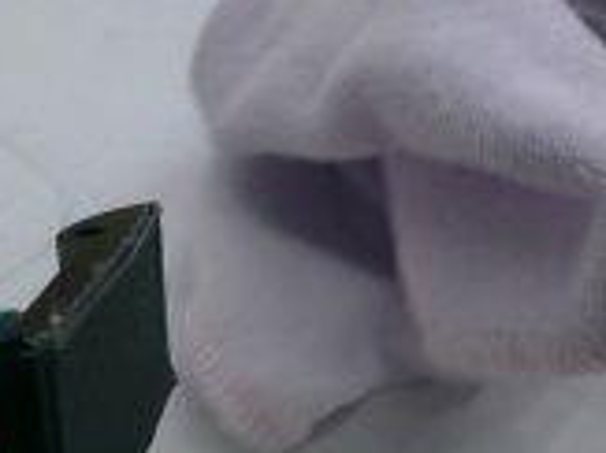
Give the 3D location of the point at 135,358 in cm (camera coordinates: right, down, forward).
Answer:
(-1.8, 1.4, 8.9)

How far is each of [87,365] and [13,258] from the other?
0.140 m

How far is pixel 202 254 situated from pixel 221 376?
0.104 feet

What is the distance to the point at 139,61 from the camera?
0.286 meters

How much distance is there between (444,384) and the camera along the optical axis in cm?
18.2

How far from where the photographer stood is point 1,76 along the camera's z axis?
0.896 feet

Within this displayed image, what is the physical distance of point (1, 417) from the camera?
0.070 meters

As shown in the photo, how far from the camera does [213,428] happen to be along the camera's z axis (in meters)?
0.170

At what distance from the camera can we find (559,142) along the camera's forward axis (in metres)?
0.098

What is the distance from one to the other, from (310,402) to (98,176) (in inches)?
4.16

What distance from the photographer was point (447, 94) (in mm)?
106

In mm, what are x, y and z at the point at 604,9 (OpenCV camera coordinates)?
(63, -46, 166)

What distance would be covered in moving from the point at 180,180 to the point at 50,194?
1.42 inches

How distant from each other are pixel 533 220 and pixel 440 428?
7.2 centimetres

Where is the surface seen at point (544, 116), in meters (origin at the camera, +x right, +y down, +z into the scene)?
(0.030, -0.014, 0.099)

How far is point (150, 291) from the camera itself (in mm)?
95

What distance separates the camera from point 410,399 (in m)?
0.178
